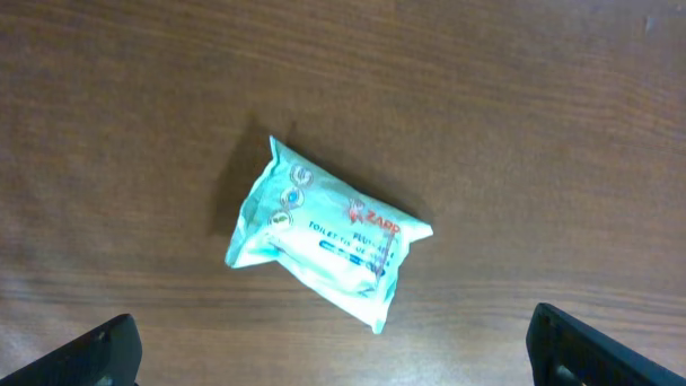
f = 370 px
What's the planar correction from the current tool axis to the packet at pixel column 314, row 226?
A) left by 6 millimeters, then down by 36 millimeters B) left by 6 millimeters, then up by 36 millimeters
A
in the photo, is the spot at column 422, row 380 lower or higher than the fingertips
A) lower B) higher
A
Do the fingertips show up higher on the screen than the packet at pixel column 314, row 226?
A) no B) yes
A
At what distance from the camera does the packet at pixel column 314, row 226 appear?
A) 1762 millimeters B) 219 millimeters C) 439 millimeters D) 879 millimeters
B
